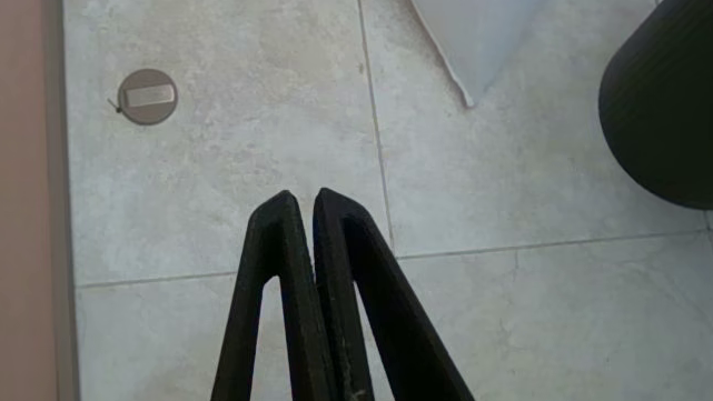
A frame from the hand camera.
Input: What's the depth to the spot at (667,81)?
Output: 65.5cm
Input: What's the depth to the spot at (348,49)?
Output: 74.0cm
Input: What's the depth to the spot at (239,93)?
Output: 70.6cm
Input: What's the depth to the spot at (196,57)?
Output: 71.0cm
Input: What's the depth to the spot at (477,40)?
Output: 70.9cm
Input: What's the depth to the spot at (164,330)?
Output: 63.0cm
